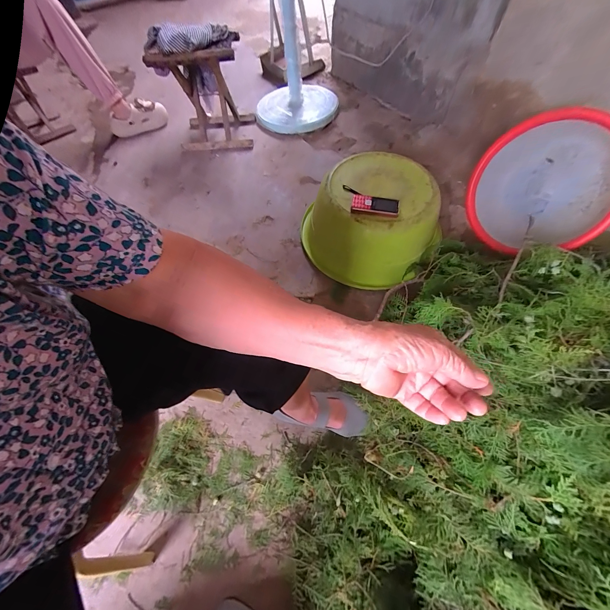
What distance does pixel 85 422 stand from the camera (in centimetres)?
28.0

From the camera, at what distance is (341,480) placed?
0.552 meters

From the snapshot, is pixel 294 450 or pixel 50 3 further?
pixel 50 3

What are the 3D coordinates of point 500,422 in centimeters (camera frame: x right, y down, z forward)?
(34.1, 20.5, 48.6)

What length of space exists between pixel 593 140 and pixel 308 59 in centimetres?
127.1

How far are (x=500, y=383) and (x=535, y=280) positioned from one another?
28.7 cm

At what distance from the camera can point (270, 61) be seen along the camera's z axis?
1379 mm

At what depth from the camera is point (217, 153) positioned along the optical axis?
1.166 metres

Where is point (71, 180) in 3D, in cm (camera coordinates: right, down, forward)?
(-16.4, -8.7, 19.5)

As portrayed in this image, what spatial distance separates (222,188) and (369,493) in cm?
106.8

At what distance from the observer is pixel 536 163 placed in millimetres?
810

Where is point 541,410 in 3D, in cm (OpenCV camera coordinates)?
(40.8, 18.2, 48.0)

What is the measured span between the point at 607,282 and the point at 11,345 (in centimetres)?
90.4

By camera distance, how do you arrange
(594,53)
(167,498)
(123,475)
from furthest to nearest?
(594,53)
(167,498)
(123,475)

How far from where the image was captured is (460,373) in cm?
24.6

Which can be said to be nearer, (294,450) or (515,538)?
(515,538)

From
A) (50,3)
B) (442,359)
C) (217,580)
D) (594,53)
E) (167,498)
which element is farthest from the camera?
(50,3)

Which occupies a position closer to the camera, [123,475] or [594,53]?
[123,475]

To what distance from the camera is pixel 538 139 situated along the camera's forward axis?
0.762 meters

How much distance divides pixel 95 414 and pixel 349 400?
479mm

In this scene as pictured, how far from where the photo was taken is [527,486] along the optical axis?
43.1 cm

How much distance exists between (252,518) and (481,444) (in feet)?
1.514

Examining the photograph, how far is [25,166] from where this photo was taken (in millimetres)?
171
